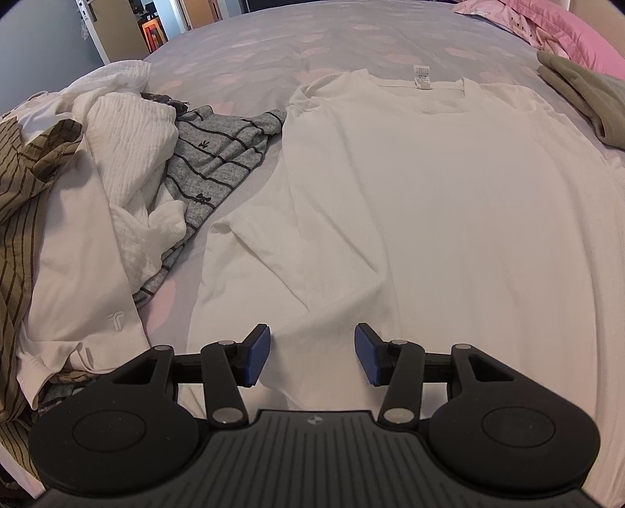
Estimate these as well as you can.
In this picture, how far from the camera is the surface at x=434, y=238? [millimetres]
226
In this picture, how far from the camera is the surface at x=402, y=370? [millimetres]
83
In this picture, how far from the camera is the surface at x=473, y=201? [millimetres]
240
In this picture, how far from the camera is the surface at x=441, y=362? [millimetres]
93
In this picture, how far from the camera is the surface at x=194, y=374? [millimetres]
91
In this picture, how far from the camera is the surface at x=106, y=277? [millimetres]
183
